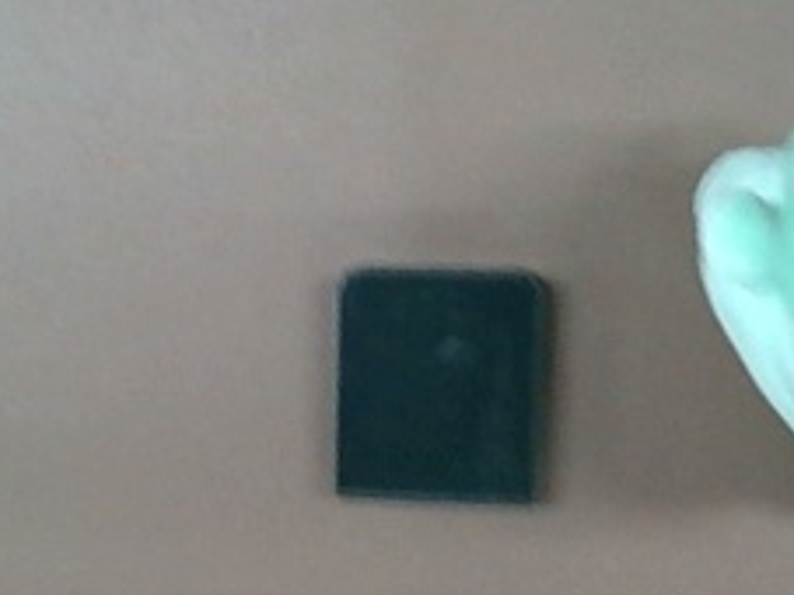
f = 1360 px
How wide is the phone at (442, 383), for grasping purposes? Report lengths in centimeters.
I'd say 7.6 centimeters.
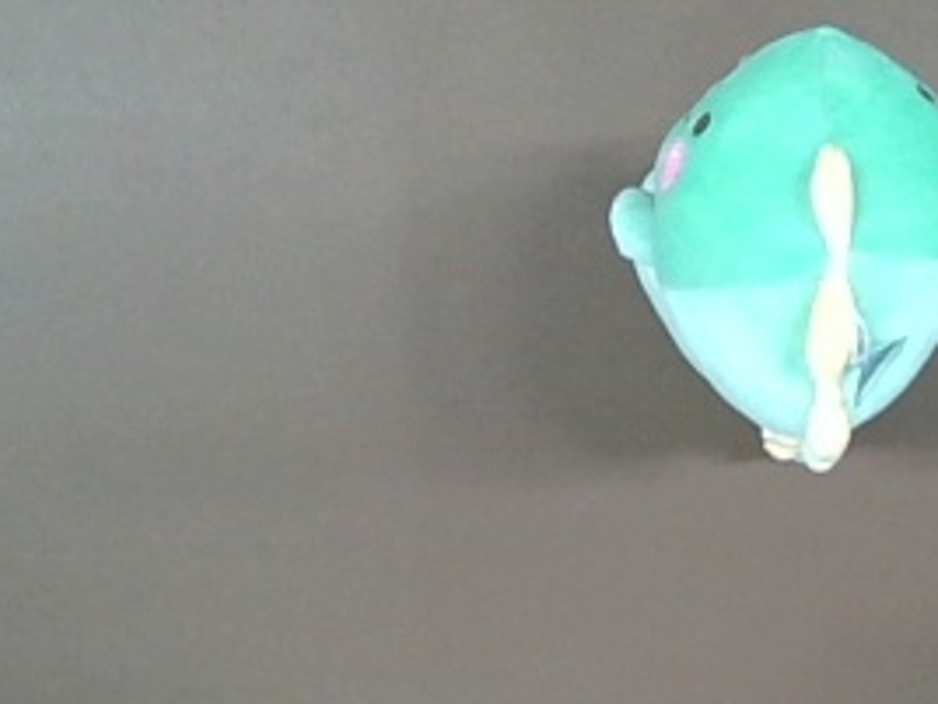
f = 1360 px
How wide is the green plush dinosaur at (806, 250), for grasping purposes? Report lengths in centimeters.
I'd say 10.5 centimeters.
